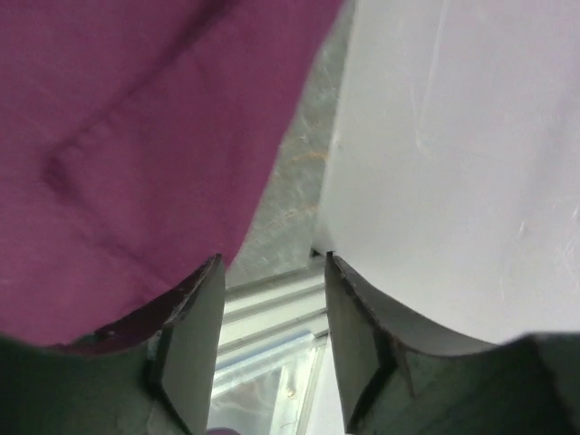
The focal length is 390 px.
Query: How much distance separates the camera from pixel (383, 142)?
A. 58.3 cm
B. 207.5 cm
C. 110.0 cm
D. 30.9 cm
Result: D.
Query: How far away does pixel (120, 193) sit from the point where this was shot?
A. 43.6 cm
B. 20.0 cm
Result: B.
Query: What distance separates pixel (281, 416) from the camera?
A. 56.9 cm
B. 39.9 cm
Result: B.
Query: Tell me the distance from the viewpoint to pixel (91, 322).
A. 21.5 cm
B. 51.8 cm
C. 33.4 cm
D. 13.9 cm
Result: A.
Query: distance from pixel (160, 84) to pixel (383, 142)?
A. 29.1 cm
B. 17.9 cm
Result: B.
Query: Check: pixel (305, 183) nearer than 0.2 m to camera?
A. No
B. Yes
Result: A.
